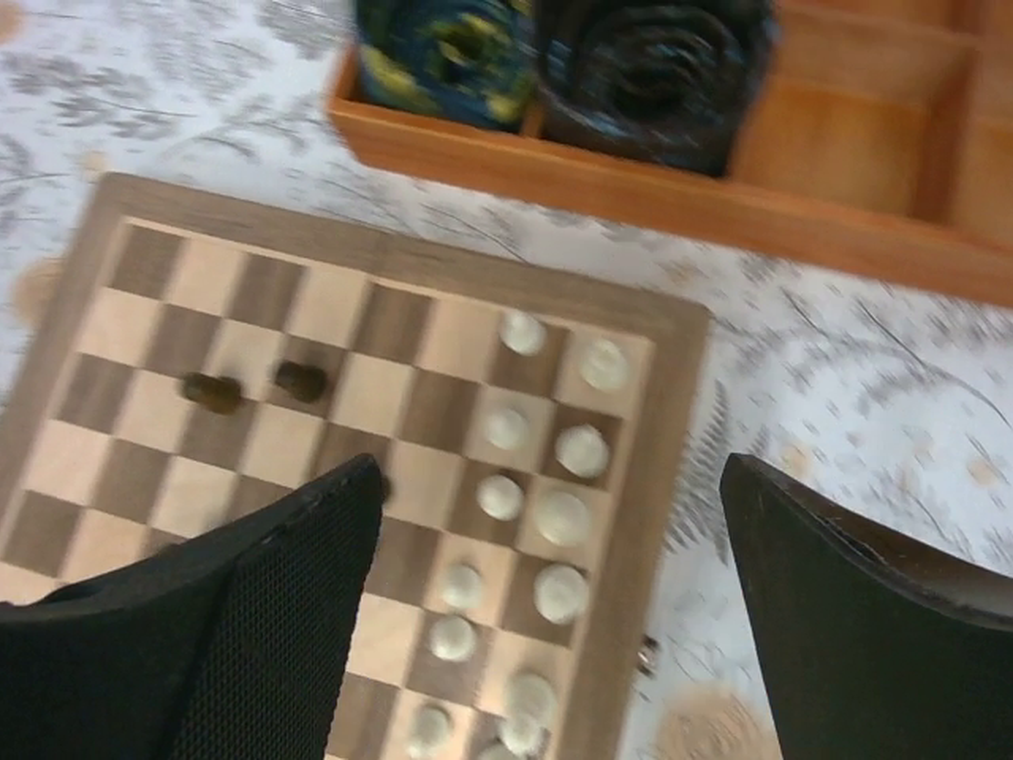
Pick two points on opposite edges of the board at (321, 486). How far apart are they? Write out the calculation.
True span ≈ 28.5 cm
Opposite edges: (3, 413), (656, 564)
Span in the image = √((656 − 3)² + (564 − 413)²) = 670 px
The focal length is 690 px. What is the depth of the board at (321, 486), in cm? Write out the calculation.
Depth = focal length × true span ÷ span in the image = 690 × 28.5 ÷ 670 = 29.4 cm
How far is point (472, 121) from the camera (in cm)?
27.3
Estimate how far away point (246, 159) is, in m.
0.335
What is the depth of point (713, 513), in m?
0.290
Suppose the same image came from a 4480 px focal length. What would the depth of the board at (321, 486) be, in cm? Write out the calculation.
Depth = focal length × true span ÷ span in the image = 4480 × 28.5 ÷ 670 = 190.6 cm
